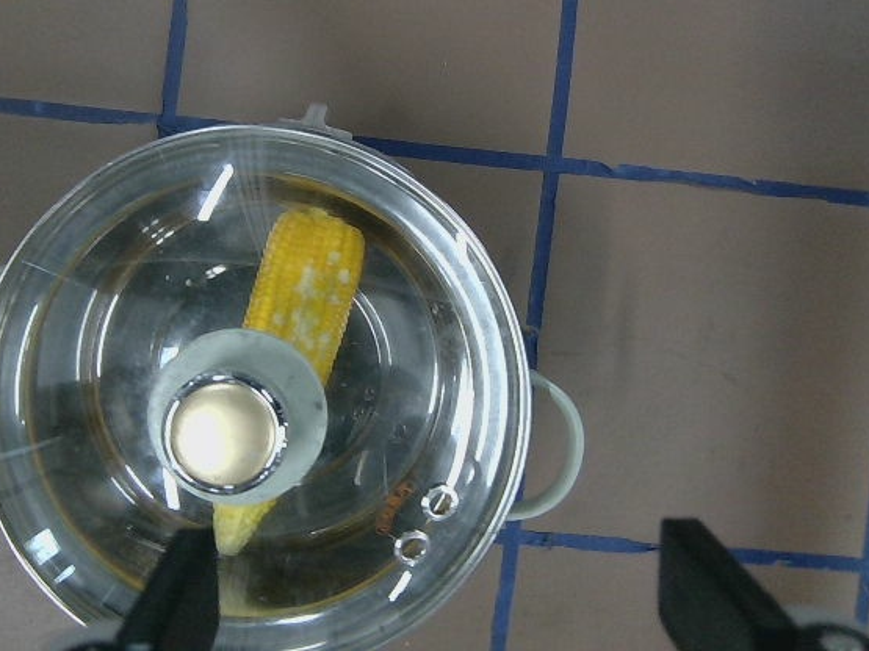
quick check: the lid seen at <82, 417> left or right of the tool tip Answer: Left.
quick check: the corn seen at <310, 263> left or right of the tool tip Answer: Left.
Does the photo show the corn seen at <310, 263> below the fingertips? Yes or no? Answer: No.
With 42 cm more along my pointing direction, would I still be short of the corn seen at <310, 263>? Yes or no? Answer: No.
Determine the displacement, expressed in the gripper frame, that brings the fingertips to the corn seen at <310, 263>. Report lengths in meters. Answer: Left by 0.046 m, up by 0.041 m, forward by 0.204 m.
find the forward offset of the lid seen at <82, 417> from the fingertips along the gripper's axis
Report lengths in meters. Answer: ~0.203 m.
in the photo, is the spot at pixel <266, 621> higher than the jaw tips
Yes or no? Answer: No.
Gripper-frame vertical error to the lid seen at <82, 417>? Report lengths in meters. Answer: Down by 0.036 m.
